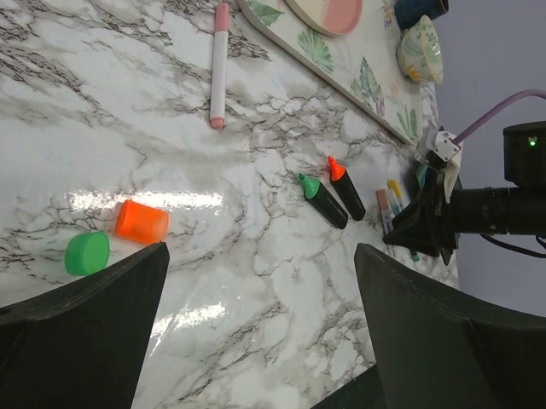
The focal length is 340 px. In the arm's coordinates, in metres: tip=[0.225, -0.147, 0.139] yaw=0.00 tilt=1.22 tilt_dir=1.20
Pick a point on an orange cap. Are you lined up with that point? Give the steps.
Orange cap: at (142, 225)
Where the gripper would land if it went straight down: (138, 259)
Offset right in the image ~ -0.005 m
Offset up in the image ~ 0.022 m
Image right, in the arm's axes = (cos(yaw), sin(yaw)) = (cos(0.00), sin(0.00)) = (1.000, 0.000)
Image up, in the arm's axes = (-sin(yaw), cos(yaw)) = (0.000, 1.000)
Move = offset right * image right + offset up * image up = -0.005 * (1.000, 0.000) + 0.022 * (0.000, 1.000) = (-0.005, 0.022) m
New position = tip + move = (0.225, -0.147) + (-0.005, 0.022) = (0.220, -0.125) m
Distance to move = sqrt((-0.005)**2 + 0.022**2) = 0.023 m
Lined up (within 0.02 m)? 0.023 >= 0.02, so no
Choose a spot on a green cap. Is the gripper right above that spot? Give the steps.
Green cap: at (88, 250)
Where the gripper would land if it went straight down: (138, 259)
Offset right in the image ~ -0.043 m
Offset up in the image ~ 0.003 m
Image right, in the arm's axes = (cos(yaw), sin(yaw)) = (cos(0.00), sin(0.00)) = (1.000, 0.000)
Image up, in the arm's axes = (-sin(yaw), cos(yaw)) = (0.000, 1.000)
Move = offset right * image right + offset up * image up = -0.043 * (1.000, 0.000) + 0.003 * (0.000, 1.000) = (-0.043, 0.003) m
New position = tip + move = (0.225, -0.147) + (-0.043, 0.003) = (0.182, -0.144) m
Distance to move = sqrt((-0.043)**2 + 0.003**2) = 0.043 m
Lined up (within 0.02 m)? 0.043 >= 0.02, so no
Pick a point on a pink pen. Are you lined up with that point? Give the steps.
Pink pen: at (220, 16)
Where the gripper would land if it went straight down: (138, 259)
Offset right in the image ~ 0.054 m
Offset up in the image ~ 0.225 m
Image right, in the arm's axes = (cos(yaw), sin(yaw)) = (cos(0.00), sin(0.00)) = (1.000, 0.000)
Image up, in the arm's axes = (-sin(yaw), cos(yaw)) = (0.000, 1.000)
Move = offset right * image right + offset up * image up = 0.054 * (1.000, 0.000) + 0.225 * (0.000, 1.000) = (0.054, 0.225) m
New position = tip + move = (0.225, -0.147) + (0.054, 0.225) = (0.279, 0.078) m
Distance to move = sqrt(0.054**2 + 0.225**2) = 0.231 m
Lined up (within 0.02 m)? 0.231 >= 0.02, so no
